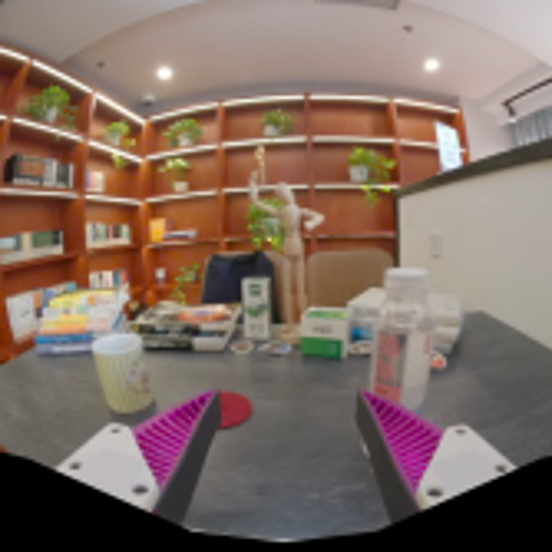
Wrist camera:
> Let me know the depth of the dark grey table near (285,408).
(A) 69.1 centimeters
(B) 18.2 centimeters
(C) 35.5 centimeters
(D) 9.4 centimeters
C
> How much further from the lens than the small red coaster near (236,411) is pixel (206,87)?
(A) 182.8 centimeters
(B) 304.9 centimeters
A
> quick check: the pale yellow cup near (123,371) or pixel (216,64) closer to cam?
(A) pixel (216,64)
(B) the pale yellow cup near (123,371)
B
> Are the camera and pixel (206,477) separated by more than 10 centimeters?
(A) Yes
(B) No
A
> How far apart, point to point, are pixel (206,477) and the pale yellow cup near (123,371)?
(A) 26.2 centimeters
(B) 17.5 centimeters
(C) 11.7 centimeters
B
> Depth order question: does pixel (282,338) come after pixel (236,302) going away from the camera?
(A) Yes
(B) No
B
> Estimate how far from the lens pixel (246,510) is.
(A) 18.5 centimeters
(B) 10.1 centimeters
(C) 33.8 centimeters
A
